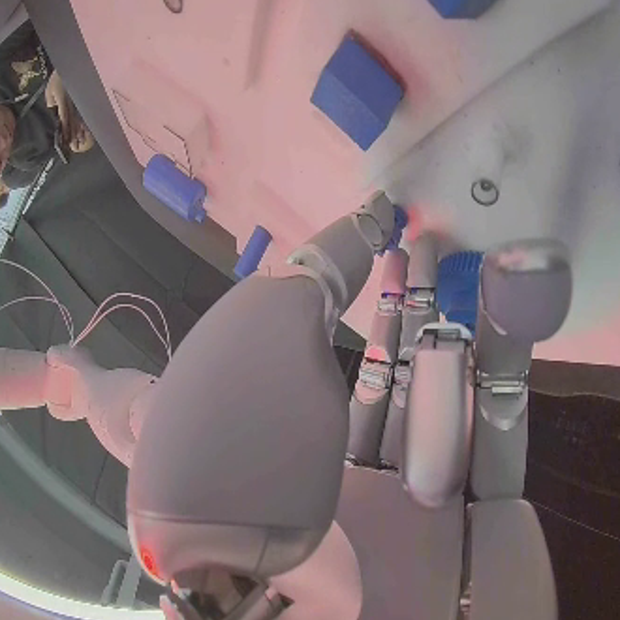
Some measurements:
does the spot at pixel (x=260, y=232) exceed 100 mm in distance from the camera Yes.
please estimate depth for the spot at pixel (x=457, y=162)
No need to be exact. 74 mm.
If you measured straight from the spot at pixel (x=156, y=139) to the spot at pixel (x=457, y=162) with a ruler, what would you get? No need to be exact. 204 mm.
Depth to the spot at pixel (x=141, y=361), please. No need to be exact. 1067 mm.
Could you work out the distance between the spot at pixel (x=237, y=121) and the spot at pixel (x=403, y=164)? No need to be exact. 97 mm.
